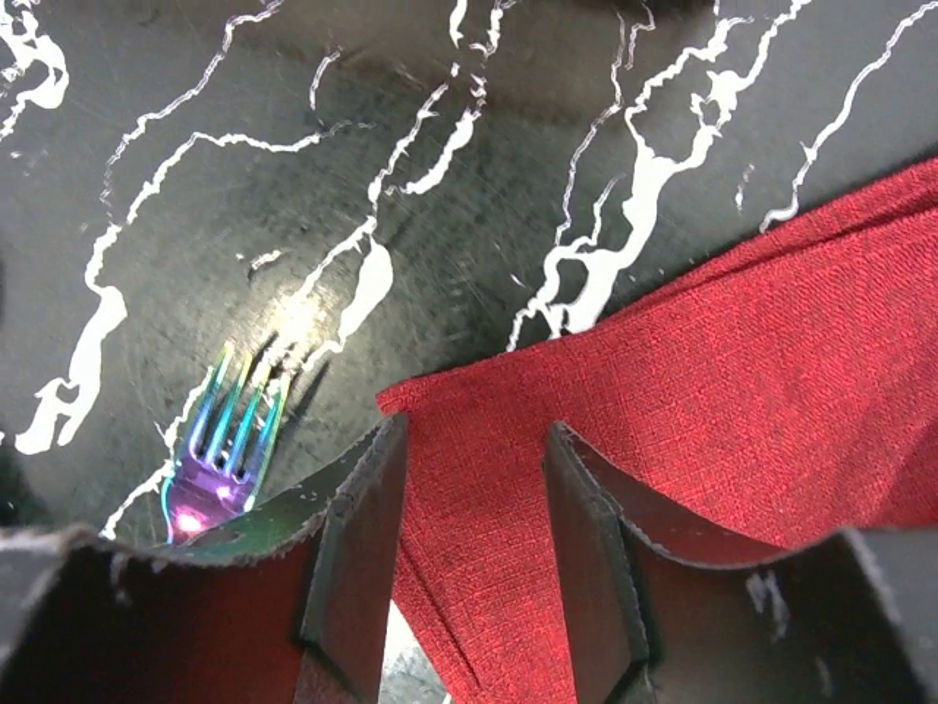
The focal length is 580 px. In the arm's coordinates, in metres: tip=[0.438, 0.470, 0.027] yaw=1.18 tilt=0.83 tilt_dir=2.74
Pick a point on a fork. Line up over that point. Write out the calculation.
Fork: pixel (220, 468)
Where the gripper would land: (468, 429)
Gap right in the picture ≈ -0.067 m
Gap up in the picture ≈ -0.010 m
Picture right, in the arm's axes = (cos(yaw), sin(yaw)) = (cos(1.18), sin(1.18)) = (0.381, 0.925)
Picture up, in the arm's axes = (-sin(yaw), cos(yaw)) = (-0.925, 0.381)
Move = gap right · picture right + gap up · picture up = -0.067 · (0.381, 0.925) + (-0.010) · (-0.925, 0.381) = (-0.016, -0.066) m
New position = tip + move = (0.438, 0.470) + (-0.016, -0.066) = (0.422, 0.404) m
Distance to move = √((-0.016)² + (-0.066)²) = 0.068 m
Lined up to begin with (within 0.02 m)? 0.068 ≥ 0.02, so no
